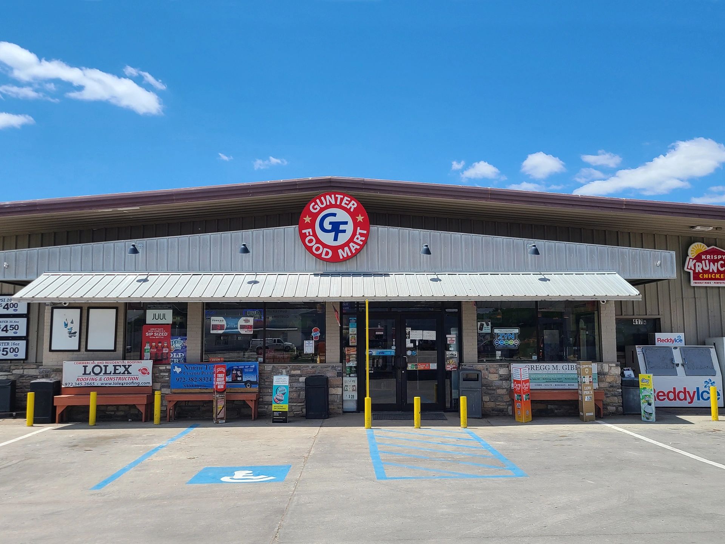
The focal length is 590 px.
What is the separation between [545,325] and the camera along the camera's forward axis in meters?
14.7

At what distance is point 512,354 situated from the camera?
14351 millimetres

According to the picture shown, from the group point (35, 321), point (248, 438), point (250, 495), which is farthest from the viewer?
point (35, 321)

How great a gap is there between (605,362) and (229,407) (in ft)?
29.7

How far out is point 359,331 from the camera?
14.2 meters

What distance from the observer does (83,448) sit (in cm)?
1055

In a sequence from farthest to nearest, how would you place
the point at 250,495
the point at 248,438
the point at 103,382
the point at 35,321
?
the point at 35,321 → the point at 103,382 → the point at 248,438 → the point at 250,495

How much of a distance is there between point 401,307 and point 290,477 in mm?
6547

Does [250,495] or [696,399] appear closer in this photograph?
[250,495]

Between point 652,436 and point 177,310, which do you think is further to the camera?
point 177,310

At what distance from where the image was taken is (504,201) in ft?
46.9

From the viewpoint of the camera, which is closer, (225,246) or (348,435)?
(348,435)

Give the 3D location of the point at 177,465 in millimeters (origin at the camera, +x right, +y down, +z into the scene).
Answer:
(-2872, 3014, 9172)

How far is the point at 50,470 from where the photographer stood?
901 cm

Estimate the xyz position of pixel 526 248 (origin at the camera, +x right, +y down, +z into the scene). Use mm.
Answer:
(4072, -585, 14601)

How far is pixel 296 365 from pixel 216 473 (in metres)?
5.28

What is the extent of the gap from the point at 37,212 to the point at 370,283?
817cm

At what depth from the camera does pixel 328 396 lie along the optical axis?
13602 millimetres

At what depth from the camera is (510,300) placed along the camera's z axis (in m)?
13.7

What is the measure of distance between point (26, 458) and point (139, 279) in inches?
194

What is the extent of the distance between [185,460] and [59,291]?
568 centimetres

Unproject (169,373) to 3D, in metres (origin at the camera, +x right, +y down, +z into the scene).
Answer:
(-4.50, 2.36, 13.74)

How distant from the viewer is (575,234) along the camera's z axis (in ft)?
54.3
